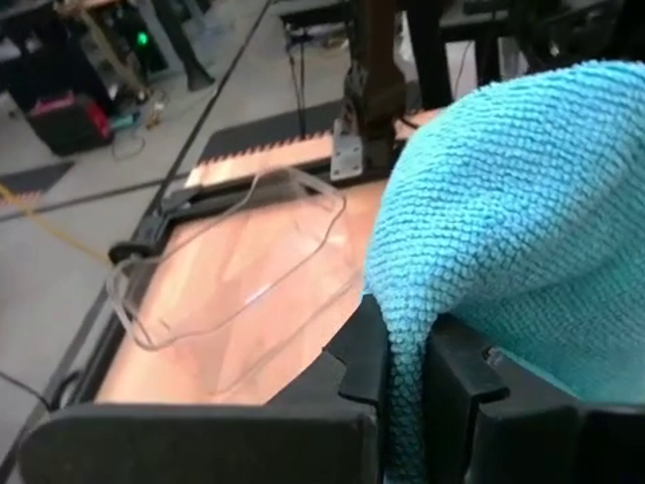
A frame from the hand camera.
**Question:** Is the spot at pixel (214, 278) set back farther from the camera than the blue towel near (540, 230)? True or false?
**Answer:** True

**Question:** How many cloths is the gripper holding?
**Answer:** The gripper is holding one cloth.

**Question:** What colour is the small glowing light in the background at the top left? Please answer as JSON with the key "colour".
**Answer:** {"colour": "green"}

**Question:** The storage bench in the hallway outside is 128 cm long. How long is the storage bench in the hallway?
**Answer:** The storage bench in the hallway is 128 cm long.

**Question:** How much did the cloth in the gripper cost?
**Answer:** I can't tell from the photo what the cloth cost.

**Question:** ok so the spot at pixel (593, 223) and the spot at pixel (169, 229), which one is further away from the camera in this shot
**Answer:** spot at pixel (169, 229)

**Question:** Find the distance between the spot at pixel (104, 137) and the camera. Report lengths in cm.
**Answer:** 371.2

**Question:** I'd like to know which is nearer the camera: the spot at pixel (367, 102) or the spot at pixel (194, 23).
**Answer:** spot at pixel (367, 102)

